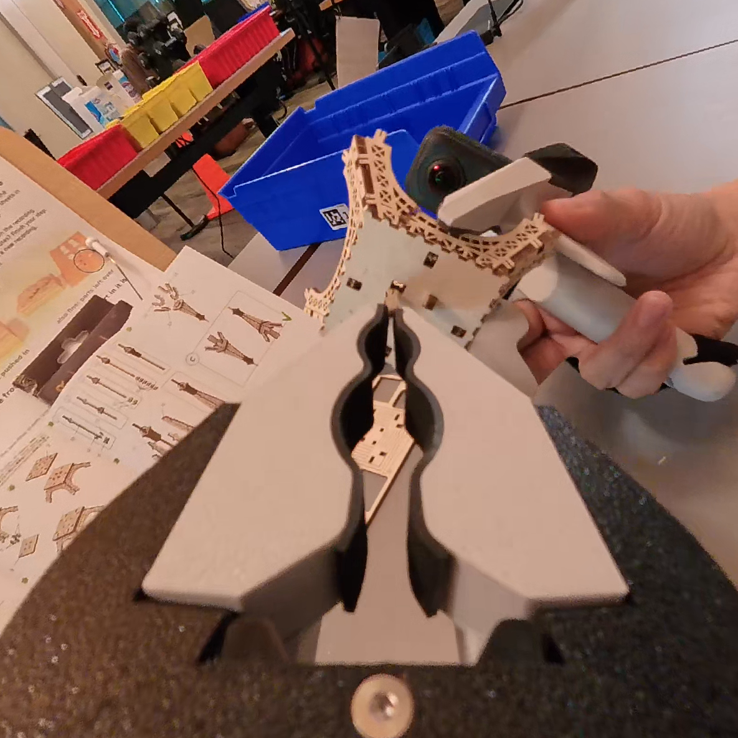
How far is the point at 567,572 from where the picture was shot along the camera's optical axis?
0.066 m

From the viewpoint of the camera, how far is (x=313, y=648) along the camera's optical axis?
0.276 meters

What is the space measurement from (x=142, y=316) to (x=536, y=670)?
40.2 centimetres

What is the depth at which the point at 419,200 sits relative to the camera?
299mm

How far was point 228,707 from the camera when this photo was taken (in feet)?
0.167

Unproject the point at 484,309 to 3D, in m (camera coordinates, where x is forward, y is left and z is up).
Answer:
(0.155, -0.036, 0.018)

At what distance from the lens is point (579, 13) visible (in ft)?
2.397

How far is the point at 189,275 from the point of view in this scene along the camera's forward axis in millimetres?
411

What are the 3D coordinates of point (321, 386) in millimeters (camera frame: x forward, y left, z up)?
(102, 9, -3)

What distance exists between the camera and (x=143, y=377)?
1.242ft

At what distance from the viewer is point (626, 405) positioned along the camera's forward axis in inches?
10.92

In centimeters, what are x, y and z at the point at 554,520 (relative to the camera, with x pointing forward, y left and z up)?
(7.3, -2.8, -2.2)

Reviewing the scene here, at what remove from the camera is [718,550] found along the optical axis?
0.212 metres
